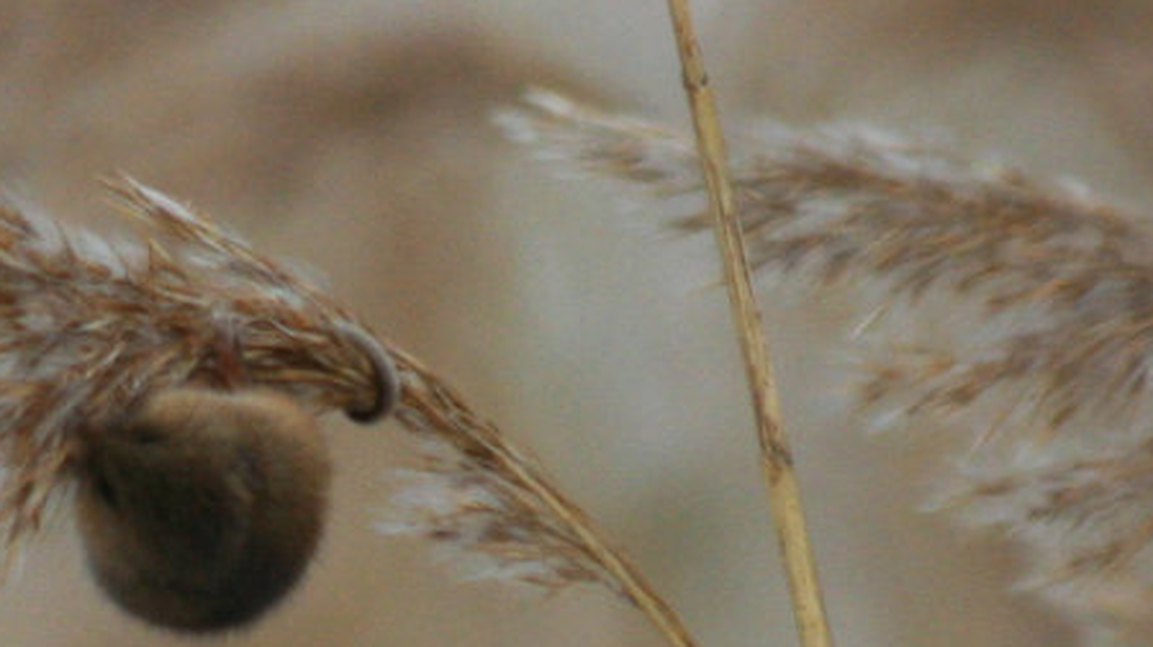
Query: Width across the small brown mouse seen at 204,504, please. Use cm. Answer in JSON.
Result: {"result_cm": 4.3}
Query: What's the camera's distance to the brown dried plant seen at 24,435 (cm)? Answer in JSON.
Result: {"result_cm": 51.8}
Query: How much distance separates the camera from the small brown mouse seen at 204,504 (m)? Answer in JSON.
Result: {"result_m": 0.499}
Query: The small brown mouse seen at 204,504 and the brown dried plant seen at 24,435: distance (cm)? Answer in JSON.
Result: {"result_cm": 3.7}
